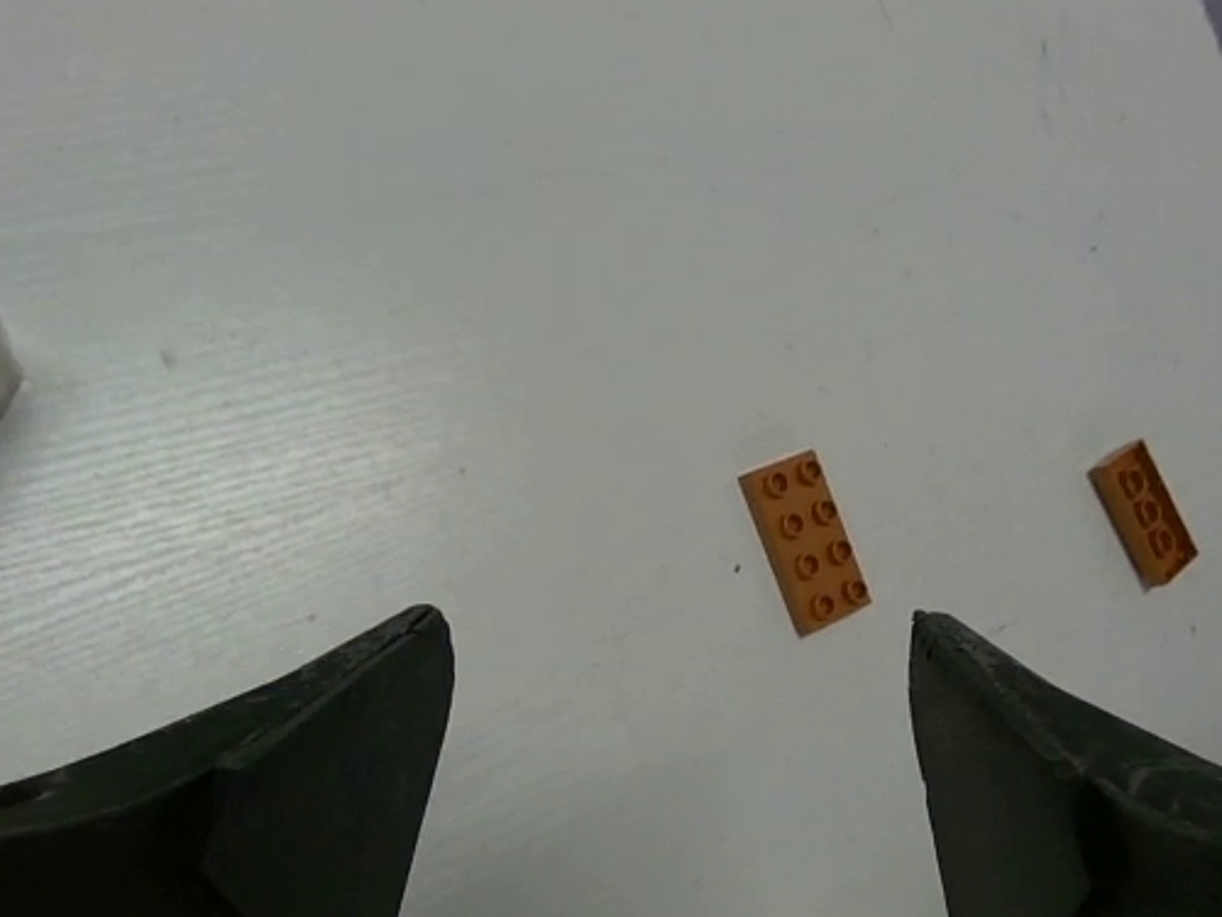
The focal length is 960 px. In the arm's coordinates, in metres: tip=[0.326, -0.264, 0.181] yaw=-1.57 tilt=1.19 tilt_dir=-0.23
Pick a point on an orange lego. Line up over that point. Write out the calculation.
Orange lego: at (790, 502)
Spot straight below the gripper: (421, 698)
Offset right in the image ~ 0.127 m
Offset up in the image ~ 0.076 m
Image right, in the arm's axes = (cos(yaw), sin(yaw)) = (cos(-1.57), sin(-1.57)) = (0.001, -1.000)
Image up, in the arm's axes = (-sin(yaw), cos(yaw)) = (1.000, 0.001)
Move = offset right * image right + offset up * image up = 0.127 * (0.001, -1.000) + 0.076 * (1.000, 0.001) = (0.076, -0.127) m
Goal = tip + move = (0.326, -0.264) + (0.076, -0.127) = (0.402, -0.391) m
Distance to move = sqrt(0.076**2 + (-0.127)**2) = 0.148 m
Lined up to begin with (within 0.02 m)? 0.148 >= 0.02, so no
